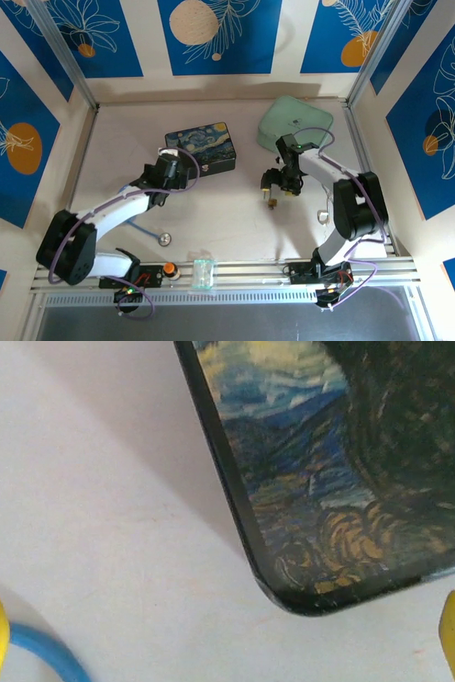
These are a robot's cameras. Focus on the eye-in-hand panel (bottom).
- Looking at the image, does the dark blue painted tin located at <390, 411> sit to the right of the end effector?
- yes
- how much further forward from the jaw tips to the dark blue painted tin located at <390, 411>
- 3.6 cm
